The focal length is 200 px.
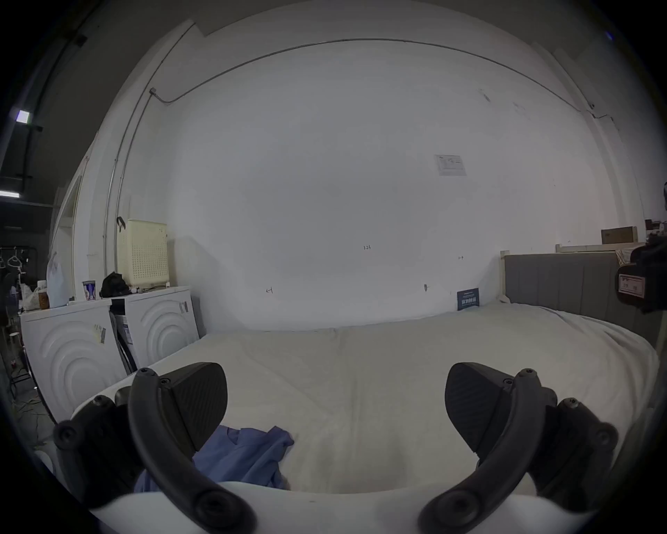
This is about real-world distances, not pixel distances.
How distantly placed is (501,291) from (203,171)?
241.6cm

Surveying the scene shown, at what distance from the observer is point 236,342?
0.950 metres

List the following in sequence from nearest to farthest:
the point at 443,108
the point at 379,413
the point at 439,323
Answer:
1. the point at 379,413
2. the point at 439,323
3. the point at 443,108

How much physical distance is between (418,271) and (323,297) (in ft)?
1.993

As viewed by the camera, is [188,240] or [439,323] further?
[188,240]

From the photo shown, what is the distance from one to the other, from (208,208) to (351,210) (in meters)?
1.068

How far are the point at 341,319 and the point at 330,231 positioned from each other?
1.768 ft

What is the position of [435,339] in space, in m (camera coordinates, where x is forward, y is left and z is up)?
(0.752, -0.439, -0.311)

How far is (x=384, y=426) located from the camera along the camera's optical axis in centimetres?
34.4

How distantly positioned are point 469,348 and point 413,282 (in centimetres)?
59.4

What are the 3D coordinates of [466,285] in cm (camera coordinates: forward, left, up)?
(110.8, -86.7, -11.4)

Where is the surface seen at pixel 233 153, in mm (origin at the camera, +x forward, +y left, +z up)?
(1237, 773, 885)

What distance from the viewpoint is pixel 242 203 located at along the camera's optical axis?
1239 millimetres

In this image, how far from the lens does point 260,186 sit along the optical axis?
48.15 inches

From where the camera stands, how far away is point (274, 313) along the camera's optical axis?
4.036 feet

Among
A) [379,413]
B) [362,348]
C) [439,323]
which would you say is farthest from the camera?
[439,323]

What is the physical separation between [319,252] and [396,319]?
2.056 feet

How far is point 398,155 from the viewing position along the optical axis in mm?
1132

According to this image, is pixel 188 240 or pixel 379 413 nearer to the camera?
pixel 379 413

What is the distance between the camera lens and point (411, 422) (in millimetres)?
342

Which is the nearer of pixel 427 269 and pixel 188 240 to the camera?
pixel 427 269

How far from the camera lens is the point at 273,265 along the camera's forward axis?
1.226 metres

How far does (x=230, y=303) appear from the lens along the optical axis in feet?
4.151
